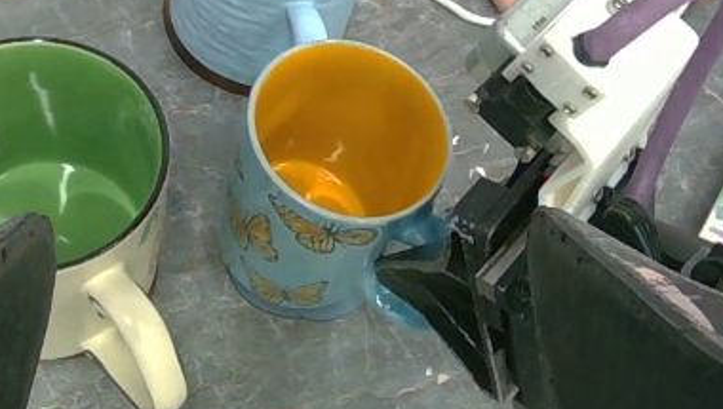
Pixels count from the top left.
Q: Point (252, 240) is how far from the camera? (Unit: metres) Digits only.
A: 0.36
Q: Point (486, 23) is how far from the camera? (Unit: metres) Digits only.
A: 0.55
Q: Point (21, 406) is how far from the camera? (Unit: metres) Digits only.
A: 0.13
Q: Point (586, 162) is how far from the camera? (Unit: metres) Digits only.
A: 0.22
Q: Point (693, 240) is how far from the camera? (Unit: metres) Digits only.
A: 0.26
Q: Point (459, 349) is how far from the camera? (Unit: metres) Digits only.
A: 0.33
